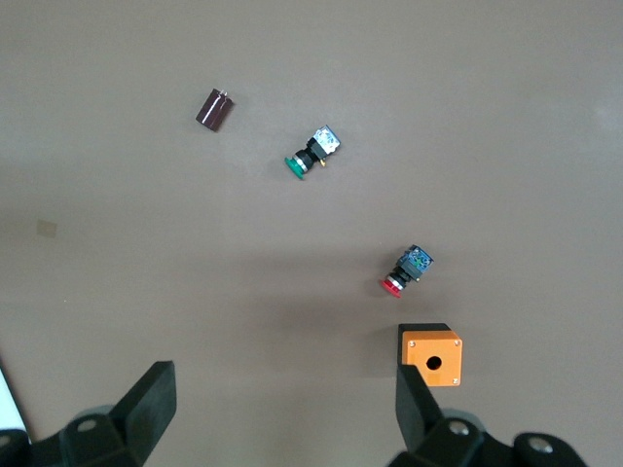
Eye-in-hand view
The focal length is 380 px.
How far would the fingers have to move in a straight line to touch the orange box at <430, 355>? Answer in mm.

Close to 420 millimeters.

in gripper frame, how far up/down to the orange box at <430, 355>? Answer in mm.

It's 152 millimeters down.

